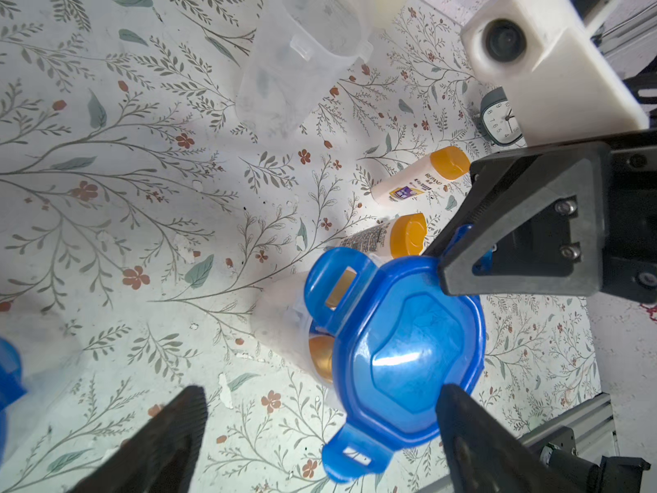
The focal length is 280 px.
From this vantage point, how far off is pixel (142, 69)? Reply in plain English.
About 25.1 cm from the camera.
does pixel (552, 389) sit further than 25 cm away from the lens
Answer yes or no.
Yes
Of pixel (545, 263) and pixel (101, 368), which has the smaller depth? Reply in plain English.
Pixel (545, 263) sits closer.
